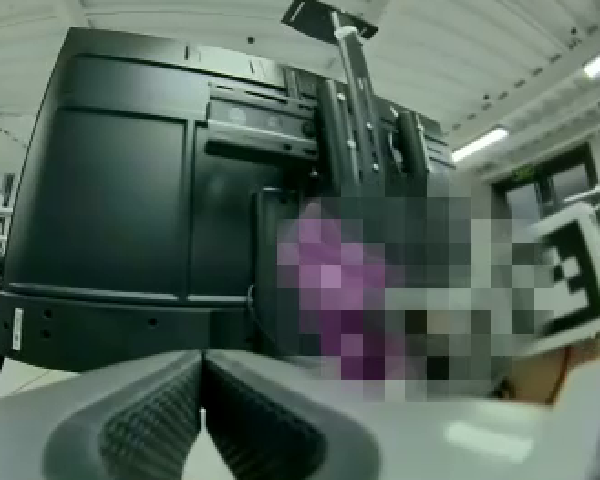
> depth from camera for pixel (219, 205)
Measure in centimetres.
Looking through the camera, pixel (219, 205) is about 44.6 centimetres away.
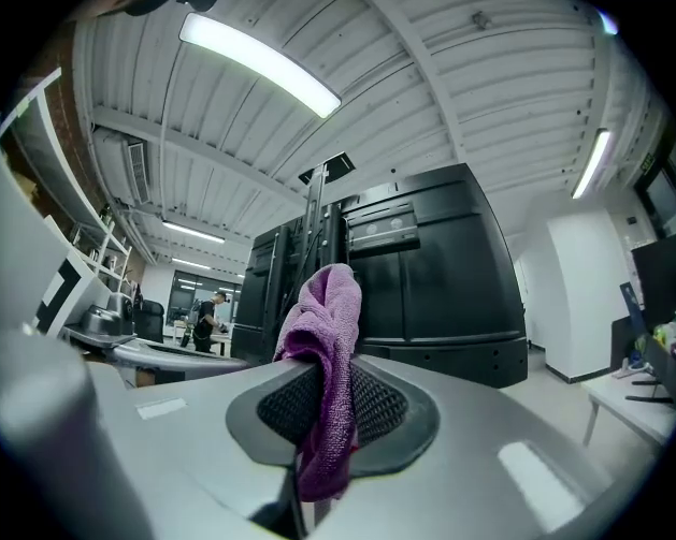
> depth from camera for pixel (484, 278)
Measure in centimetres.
Looking through the camera, pixel (484, 278) is about 31.1 centimetres away.
